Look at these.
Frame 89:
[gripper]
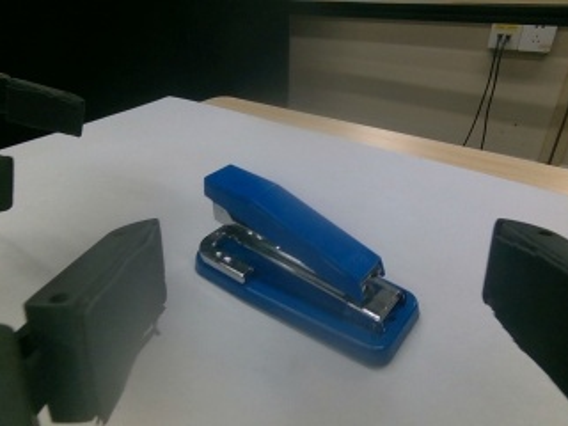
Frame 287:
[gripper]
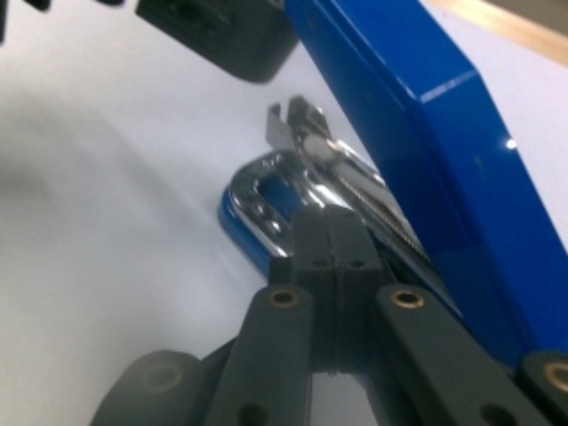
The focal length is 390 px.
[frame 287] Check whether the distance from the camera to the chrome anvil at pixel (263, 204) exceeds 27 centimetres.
No

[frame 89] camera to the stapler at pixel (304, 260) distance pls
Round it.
~20 centimetres

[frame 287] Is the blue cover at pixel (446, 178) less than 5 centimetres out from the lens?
No

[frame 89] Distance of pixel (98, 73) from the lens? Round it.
~82 centimetres

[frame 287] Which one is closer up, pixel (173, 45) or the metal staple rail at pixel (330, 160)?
The metal staple rail at pixel (330, 160)

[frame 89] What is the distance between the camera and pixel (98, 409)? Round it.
~7 centimetres

